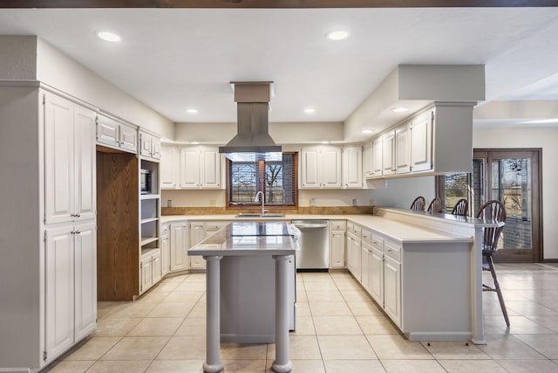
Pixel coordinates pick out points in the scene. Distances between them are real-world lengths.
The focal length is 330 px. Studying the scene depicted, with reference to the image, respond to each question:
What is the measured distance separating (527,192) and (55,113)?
22.6ft

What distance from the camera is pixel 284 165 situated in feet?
19.8

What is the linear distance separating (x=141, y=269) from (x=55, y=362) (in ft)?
5.10

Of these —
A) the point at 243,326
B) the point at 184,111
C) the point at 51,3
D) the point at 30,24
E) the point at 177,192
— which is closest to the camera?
the point at 51,3

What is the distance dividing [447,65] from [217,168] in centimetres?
382

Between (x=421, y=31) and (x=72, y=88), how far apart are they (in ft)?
9.17

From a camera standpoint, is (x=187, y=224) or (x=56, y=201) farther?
(x=187, y=224)

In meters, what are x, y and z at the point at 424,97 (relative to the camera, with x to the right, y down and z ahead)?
(1.36, -0.83, 3.09)

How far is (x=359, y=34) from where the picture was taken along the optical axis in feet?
7.89

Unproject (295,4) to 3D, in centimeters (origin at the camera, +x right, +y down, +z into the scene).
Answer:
(7, -82, 149)

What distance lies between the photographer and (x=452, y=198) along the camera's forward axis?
5773mm

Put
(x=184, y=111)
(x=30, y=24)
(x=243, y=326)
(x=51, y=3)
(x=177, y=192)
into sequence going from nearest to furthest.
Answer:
1. (x=51, y=3)
2. (x=30, y=24)
3. (x=243, y=326)
4. (x=184, y=111)
5. (x=177, y=192)

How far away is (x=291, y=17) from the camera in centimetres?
216

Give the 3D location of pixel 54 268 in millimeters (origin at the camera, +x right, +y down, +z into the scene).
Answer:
(-1692, 618, 2494)

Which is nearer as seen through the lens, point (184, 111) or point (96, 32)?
point (96, 32)

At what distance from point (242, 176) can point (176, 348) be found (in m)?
3.61

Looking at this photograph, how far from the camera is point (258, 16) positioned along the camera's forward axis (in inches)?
84.6

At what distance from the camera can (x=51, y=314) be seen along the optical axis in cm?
245

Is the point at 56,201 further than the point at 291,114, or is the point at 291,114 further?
the point at 291,114

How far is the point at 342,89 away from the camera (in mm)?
3793

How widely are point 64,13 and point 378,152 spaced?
4028mm

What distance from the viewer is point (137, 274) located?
4.01 metres

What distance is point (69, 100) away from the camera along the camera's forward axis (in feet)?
8.85
